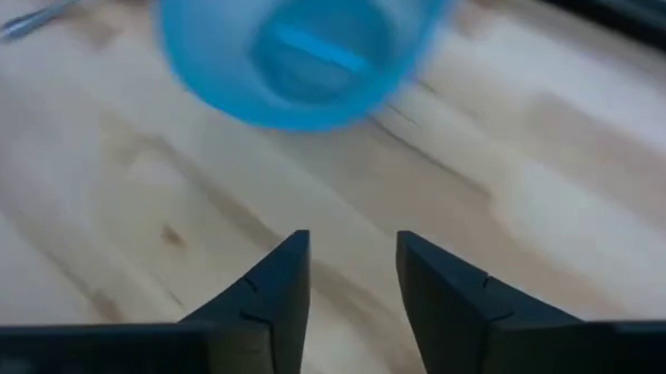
Which one's nearer, the surface at 205,141 or the surface at 614,157?
A) the surface at 205,141 B) the surface at 614,157
Answer:
B)
What's the range from the camera to the surface at 592,239?
A) 146 millimeters B) 218 millimeters C) 484 millimeters D) 325 millimeters
Answer:
B)
How far into the scene is the surface at 419,310, counting from the camera?
A) 90 millimeters B) 157 millimeters
Answer:
A)
